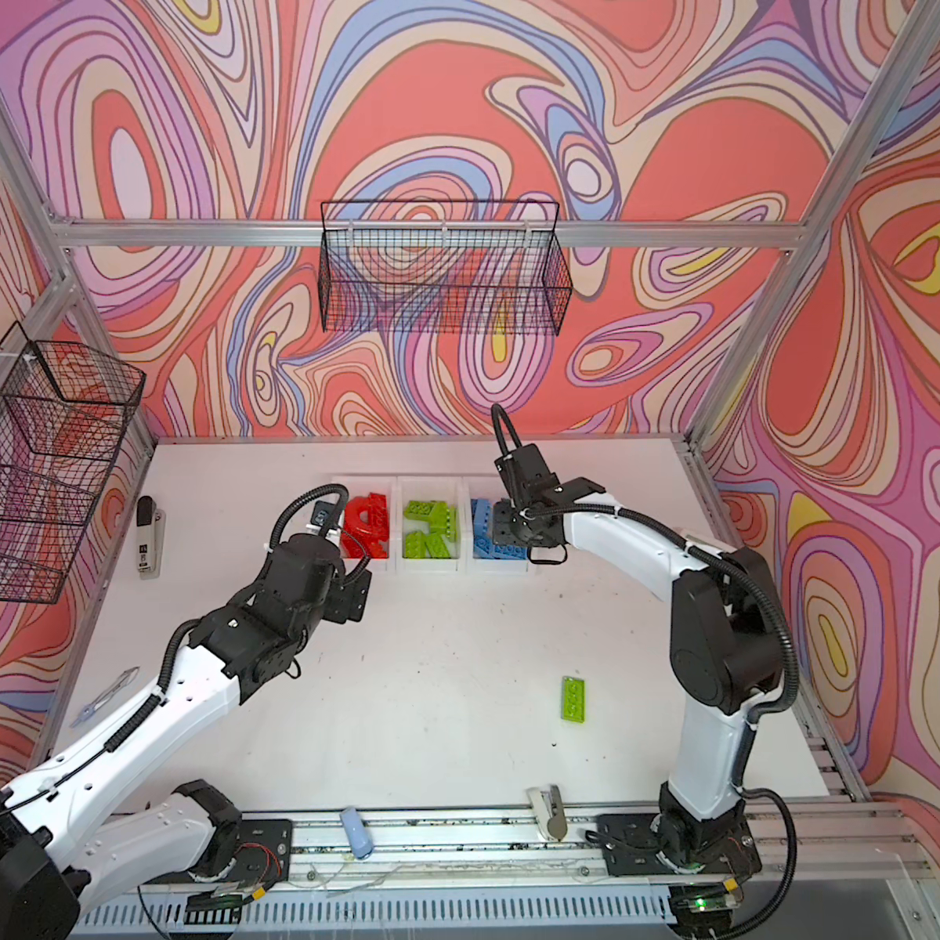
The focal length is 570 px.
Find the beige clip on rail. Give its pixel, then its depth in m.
(551, 820), 0.752 m
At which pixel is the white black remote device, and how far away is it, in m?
(150, 521), 1.040 m
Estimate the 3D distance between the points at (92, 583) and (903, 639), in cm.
126.9
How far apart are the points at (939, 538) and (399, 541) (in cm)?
72.1
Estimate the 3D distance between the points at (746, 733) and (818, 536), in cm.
49.8
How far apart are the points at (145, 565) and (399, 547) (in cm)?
44.2
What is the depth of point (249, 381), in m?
1.18
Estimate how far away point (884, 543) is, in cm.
78.9
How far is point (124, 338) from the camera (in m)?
1.08
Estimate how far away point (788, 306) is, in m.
1.01
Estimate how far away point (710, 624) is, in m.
0.51
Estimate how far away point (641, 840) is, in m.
0.75
